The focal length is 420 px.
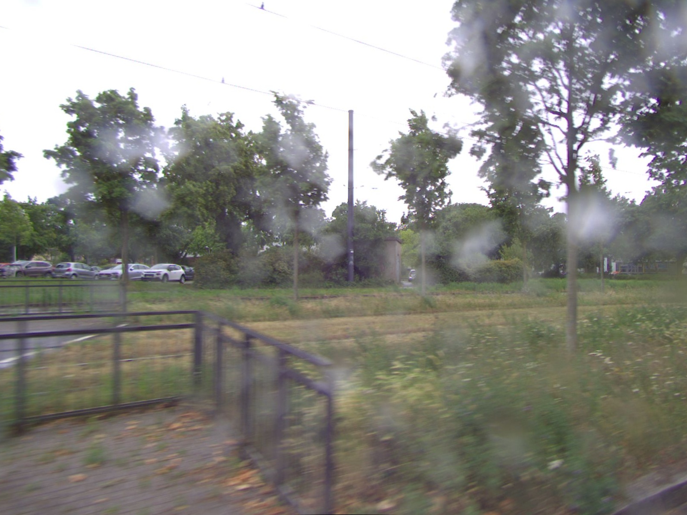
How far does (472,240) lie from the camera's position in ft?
192

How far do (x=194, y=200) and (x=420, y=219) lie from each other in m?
11.3

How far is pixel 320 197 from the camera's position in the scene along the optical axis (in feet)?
45.1

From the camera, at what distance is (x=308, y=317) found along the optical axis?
36.9 feet

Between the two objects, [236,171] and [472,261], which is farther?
[472,261]

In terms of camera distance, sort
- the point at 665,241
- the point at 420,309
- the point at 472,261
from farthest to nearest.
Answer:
1. the point at 665,241
2. the point at 472,261
3. the point at 420,309

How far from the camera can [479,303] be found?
52.0ft

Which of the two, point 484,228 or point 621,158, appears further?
point 484,228

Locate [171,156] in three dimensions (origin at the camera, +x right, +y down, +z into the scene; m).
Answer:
(-9.33, -5.26, 23.12)

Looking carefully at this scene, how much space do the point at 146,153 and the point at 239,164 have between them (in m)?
4.75

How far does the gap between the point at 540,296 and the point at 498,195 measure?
13693mm

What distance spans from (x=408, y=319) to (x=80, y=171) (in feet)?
57.6

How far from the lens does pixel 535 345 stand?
20.5 feet

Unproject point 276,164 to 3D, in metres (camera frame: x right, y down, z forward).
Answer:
(-2.31, -3.08, 14.61)

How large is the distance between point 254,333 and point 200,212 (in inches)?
602

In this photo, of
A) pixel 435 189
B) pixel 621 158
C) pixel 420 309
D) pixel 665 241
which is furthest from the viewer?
pixel 665 241

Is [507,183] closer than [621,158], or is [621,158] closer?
[621,158]

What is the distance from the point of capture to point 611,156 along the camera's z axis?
5.05 metres

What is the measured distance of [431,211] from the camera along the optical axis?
16.8 m

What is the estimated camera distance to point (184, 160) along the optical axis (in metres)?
26.2

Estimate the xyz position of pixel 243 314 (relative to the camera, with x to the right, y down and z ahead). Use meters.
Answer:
(-2.70, 1.47, 11.42)

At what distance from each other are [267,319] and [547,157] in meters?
7.32

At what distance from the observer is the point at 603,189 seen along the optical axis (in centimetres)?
2191
